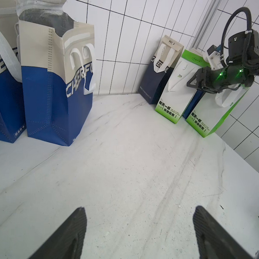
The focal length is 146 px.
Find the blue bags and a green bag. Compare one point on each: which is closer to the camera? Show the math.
Blue bags: at (53, 100), depth ~ 34.1 cm
Green bag: at (209, 105), depth ~ 62.7 cm
Compare the depths: 34.1 < 62.7
Closer to the camera: blue bags
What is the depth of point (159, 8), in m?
0.588
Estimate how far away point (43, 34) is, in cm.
26.5
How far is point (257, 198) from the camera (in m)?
0.517
